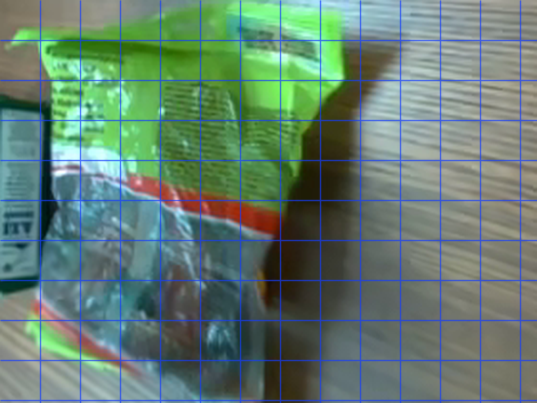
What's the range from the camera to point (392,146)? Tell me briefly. The picture puts point (392,146) at a depth of 21.3 cm.
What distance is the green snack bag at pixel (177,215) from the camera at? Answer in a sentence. In camera coordinates, the green snack bag at pixel (177,215) has a depth of 23.5 cm.
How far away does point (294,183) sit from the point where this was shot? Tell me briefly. Along the camera's viewing axis, point (294,183) is 23.6 cm out.
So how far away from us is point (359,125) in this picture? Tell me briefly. The range from the camera to point (359,125) is 22.0 cm.
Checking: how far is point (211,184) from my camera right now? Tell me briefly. Along the camera's viewing axis, point (211,184) is 22.6 cm out.
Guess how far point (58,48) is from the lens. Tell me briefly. Measured from the camera, point (58,48) is 25.5 cm away.
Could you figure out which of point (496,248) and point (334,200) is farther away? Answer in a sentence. Between point (334,200) and point (496,248), the one that lies farther from the camera is point (334,200).
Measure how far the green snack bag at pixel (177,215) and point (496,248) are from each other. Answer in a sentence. The green snack bag at pixel (177,215) and point (496,248) are 11.4 cm apart.
